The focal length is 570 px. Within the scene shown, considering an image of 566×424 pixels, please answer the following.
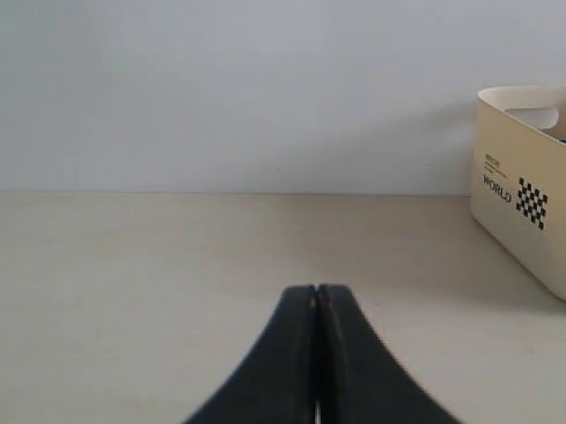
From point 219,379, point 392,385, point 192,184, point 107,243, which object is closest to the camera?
point 392,385

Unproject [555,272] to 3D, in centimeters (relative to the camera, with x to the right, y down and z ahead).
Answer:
(23.5, 5.2, 48.8)

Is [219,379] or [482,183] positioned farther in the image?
[482,183]

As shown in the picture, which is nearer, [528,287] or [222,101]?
[528,287]

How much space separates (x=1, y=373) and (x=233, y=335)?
0.526 feet

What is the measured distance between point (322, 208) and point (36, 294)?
0.990 feet

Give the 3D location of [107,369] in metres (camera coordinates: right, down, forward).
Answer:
(-0.124, 0.110, 0.421)

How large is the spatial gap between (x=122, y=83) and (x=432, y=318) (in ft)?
1.314

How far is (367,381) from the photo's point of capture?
0.081m

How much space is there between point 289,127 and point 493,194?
23.2cm

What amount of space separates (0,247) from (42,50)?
0.676ft

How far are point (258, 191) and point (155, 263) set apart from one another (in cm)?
17.9

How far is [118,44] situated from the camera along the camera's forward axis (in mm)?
597

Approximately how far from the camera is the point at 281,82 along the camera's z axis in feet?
2.017

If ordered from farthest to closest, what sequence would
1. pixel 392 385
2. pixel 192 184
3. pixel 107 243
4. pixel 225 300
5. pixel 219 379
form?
pixel 192 184 → pixel 107 243 → pixel 225 300 → pixel 219 379 → pixel 392 385

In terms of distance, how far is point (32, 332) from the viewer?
0.457 metres

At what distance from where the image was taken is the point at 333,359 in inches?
3.46

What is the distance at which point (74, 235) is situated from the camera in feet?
1.947

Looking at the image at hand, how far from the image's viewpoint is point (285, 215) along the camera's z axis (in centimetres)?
63.6

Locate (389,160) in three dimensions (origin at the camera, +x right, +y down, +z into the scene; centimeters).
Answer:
(12.5, -6.1, 65.9)

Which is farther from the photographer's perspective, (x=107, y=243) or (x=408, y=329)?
(x=107, y=243)

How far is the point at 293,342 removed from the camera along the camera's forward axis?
0.302ft

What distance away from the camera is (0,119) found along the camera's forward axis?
0.641 meters
